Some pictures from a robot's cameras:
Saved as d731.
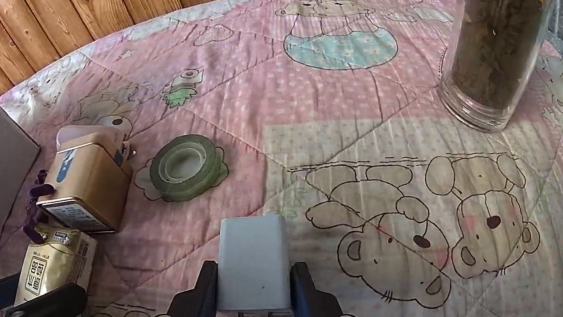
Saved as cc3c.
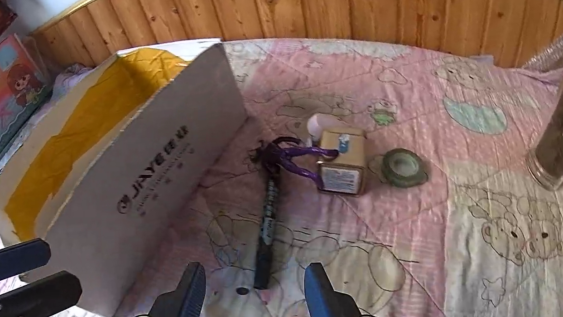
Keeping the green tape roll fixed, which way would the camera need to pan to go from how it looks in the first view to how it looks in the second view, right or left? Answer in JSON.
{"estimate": "left"}

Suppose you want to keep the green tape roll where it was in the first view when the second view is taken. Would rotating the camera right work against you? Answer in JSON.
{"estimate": "no"}

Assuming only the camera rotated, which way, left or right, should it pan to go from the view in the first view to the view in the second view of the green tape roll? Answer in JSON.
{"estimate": "left"}

